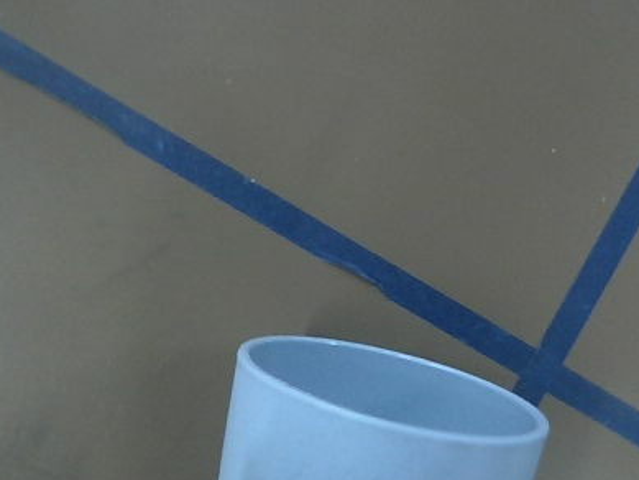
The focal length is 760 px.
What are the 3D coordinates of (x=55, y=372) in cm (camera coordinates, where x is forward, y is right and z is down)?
(21.8, -7.7, 3.8)

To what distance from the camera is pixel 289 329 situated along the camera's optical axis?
0.227 metres

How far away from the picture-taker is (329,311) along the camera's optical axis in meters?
0.228

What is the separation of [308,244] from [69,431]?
0.089 metres

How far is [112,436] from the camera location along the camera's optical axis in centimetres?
22.0

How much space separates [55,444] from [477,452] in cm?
12.6

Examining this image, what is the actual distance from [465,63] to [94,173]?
115 millimetres

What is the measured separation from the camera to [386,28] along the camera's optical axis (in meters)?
0.232

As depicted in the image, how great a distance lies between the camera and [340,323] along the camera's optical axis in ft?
0.750

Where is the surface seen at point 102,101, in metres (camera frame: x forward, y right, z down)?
(0.221, -0.063, -0.040)

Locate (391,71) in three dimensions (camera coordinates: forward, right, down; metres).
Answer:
(0.232, 0.022, -0.050)

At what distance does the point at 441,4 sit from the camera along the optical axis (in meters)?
0.234

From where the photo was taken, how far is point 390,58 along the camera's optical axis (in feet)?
0.761

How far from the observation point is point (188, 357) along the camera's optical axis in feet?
0.731

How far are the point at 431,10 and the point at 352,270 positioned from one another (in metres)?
0.082

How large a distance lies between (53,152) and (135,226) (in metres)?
0.031

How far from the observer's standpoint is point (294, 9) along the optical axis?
0.750 ft

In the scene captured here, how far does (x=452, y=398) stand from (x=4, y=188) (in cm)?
14.1
